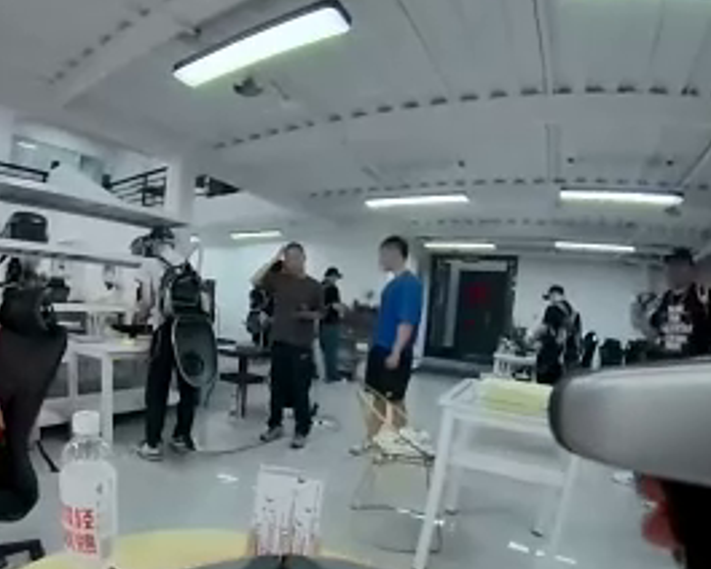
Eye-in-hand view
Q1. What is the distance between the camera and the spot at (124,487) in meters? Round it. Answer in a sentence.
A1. Along the camera's viewing axis, the spot at (124,487) is 1.8 meters out.

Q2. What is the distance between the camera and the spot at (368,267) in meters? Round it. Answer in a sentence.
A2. Along the camera's viewing axis, the spot at (368,267) is 5.8 meters out.

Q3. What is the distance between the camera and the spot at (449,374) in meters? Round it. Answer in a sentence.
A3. Along the camera's viewing axis, the spot at (449,374) is 6.1 meters out.

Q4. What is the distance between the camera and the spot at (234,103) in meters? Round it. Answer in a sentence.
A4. Along the camera's viewing axis, the spot at (234,103) is 3.4 meters out.

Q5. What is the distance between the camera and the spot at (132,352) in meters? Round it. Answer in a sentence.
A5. Along the camera's viewing axis, the spot at (132,352) is 2.3 meters out.

